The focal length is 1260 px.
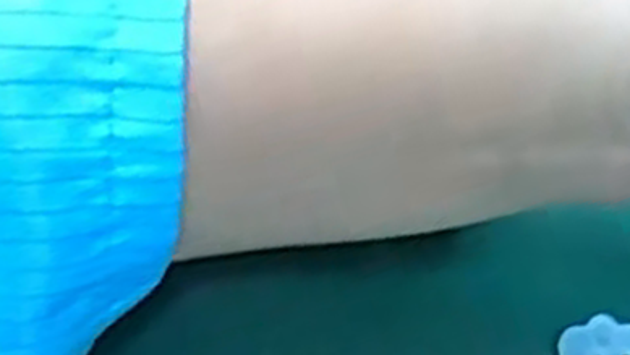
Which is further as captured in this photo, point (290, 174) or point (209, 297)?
point (209, 297)

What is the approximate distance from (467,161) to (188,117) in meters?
0.05

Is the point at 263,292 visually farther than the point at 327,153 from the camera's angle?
Yes

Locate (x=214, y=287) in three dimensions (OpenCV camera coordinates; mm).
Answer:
(-21, 23, 264)

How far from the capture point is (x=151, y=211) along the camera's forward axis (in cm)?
21.6

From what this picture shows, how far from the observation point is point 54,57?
20.3 cm

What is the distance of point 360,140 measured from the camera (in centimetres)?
20.4

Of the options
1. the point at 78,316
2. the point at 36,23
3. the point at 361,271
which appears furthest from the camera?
the point at 361,271

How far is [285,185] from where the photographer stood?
21.3 centimetres

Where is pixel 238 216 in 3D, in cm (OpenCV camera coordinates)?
(-1.3, 0.7, 22.3)

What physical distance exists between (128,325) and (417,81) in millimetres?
97

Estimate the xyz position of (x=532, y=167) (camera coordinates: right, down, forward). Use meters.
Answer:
(0.035, -0.002, 0.202)

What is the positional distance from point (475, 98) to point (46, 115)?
68 millimetres

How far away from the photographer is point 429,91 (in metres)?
0.20

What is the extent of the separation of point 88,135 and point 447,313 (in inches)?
3.54

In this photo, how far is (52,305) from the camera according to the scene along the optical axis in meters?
0.22

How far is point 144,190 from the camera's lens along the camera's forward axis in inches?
8.36

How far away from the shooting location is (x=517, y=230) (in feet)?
0.85

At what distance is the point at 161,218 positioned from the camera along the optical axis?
0.712 ft

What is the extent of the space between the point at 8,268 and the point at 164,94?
1.60 inches

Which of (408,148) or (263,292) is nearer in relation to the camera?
(408,148)

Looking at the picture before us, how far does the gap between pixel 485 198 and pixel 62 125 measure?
7.1cm

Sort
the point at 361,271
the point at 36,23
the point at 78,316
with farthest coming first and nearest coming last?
the point at 361,271, the point at 78,316, the point at 36,23
